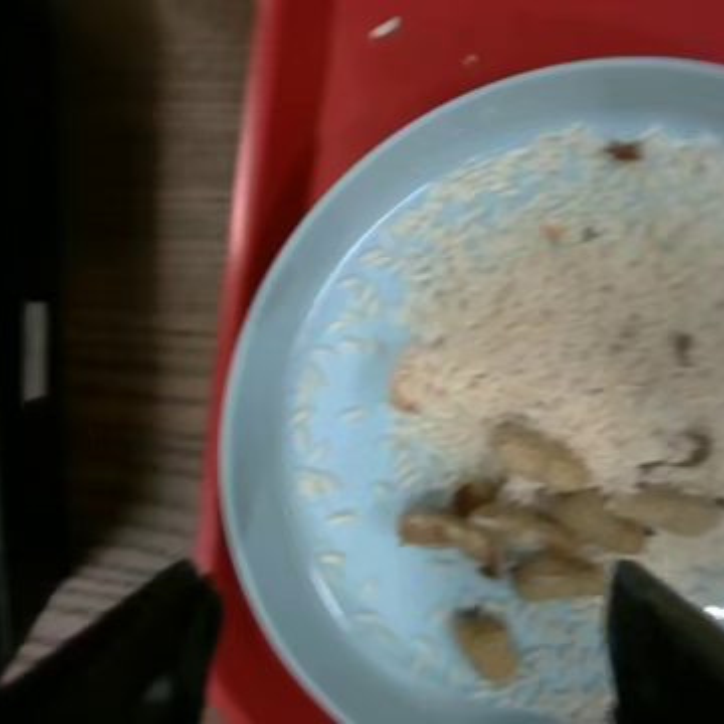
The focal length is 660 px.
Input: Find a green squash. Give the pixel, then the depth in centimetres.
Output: Not in frame
